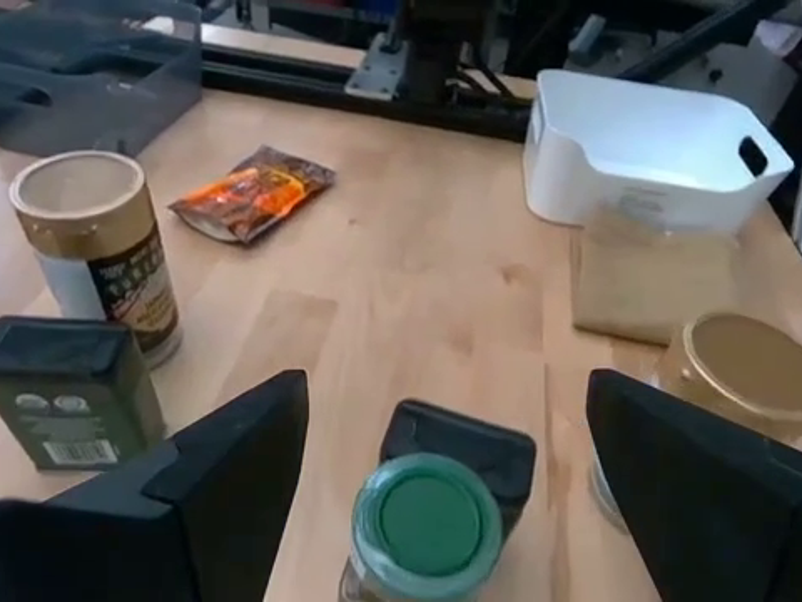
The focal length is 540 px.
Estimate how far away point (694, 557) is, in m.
0.074
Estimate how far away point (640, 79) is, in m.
0.529
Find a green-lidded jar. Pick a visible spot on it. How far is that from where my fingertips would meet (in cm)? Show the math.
Where the fingertips would meet: at (444, 400), depth ≈ 11.0 cm
Green-lidded jar: at (428, 537), depth ≈ 15.5 cm
Forward = object depth - fingertip depth = 15.5 - 11.0 = 4.5 cm
Right of the fingertips ≈ 0.0 cm
Down from the fingertips ≈ 4.7 cm
Total distance = √(forward² + right² + down²) = √(4.5² + 0.0² + 4.7²) = 6.5 cm
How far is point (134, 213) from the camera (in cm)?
25.6
